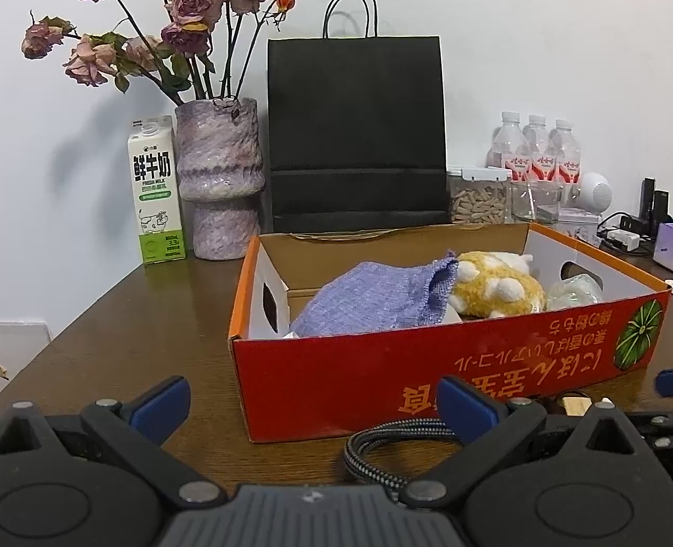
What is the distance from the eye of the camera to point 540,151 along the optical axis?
614mm

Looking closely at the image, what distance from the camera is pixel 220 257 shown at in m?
0.572

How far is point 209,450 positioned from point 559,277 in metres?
0.380

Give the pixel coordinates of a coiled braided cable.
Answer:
(389, 445)

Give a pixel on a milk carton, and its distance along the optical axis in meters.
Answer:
(156,190), 0.550 meters

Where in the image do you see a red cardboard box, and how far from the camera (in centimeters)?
[421, 366], 20.2 centimeters

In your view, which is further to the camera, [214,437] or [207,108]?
[207,108]

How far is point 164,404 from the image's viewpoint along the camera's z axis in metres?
0.118

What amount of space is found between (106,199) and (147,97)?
0.693 feet

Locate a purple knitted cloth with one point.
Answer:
[380, 299]

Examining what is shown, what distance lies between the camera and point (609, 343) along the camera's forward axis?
8.87 inches

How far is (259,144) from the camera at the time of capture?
594mm

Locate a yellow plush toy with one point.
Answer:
[494, 289]

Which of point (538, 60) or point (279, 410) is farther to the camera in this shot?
point (538, 60)

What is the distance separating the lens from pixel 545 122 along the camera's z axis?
1.994ft

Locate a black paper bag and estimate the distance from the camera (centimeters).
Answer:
(356,133), 53.0 centimeters

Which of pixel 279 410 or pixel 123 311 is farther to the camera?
pixel 123 311

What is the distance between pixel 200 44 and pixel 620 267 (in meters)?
0.536

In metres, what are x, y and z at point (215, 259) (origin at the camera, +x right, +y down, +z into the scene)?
(-0.186, -0.023, 0.575)

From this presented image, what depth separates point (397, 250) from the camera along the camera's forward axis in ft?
1.393

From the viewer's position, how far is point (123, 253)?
2.221ft

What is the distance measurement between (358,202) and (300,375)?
0.399m

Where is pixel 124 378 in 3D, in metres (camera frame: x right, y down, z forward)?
(-0.172, 0.086, 0.275)
